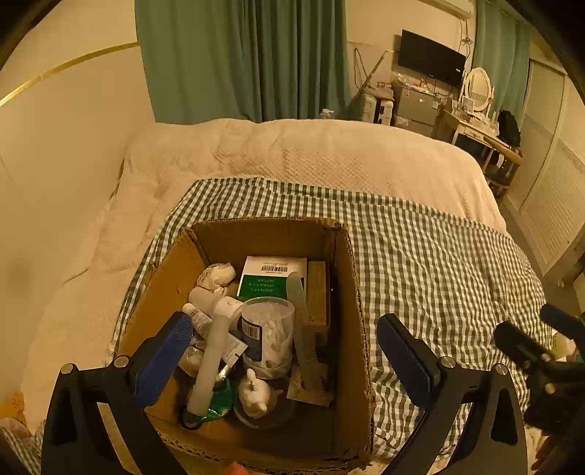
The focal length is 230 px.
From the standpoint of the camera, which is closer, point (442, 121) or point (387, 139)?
point (387, 139)

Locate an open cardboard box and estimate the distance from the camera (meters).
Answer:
(351, 292), 0.208 meters

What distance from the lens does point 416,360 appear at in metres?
0.07

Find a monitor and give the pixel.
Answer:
(431,57)

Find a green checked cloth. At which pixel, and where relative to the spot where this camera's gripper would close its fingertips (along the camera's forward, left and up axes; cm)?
(439, 256), offset (27.5, -33.7, 2.2)

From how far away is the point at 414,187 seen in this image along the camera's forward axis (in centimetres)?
49.7

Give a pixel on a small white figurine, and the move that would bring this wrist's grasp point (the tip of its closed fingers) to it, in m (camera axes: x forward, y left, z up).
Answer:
(254,396), offset (0.069, 0.031, -0.119)

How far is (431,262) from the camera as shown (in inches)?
15.57

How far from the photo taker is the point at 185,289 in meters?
0.28

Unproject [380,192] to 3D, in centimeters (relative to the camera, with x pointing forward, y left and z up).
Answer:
(49.7, -23.3, 14.1)

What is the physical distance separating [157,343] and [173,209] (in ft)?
1.40

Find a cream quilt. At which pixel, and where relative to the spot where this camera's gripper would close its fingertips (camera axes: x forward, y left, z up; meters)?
(293, 154), offset (0.428, -0.024, 0.290)

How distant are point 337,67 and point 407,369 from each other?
92.90 inches

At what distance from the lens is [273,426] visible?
20.8 cm

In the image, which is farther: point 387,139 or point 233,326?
point 387,139

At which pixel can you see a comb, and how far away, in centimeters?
(305, 329), 24.3 centimeters

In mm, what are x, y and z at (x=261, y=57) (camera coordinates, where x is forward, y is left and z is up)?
(1610, 224, 1898)

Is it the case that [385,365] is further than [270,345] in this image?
Yes

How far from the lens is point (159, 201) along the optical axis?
0.52m

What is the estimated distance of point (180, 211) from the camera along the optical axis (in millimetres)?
437

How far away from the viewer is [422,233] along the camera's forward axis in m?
0.44

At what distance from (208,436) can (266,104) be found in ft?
8.33

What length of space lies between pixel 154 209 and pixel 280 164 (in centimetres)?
34.3
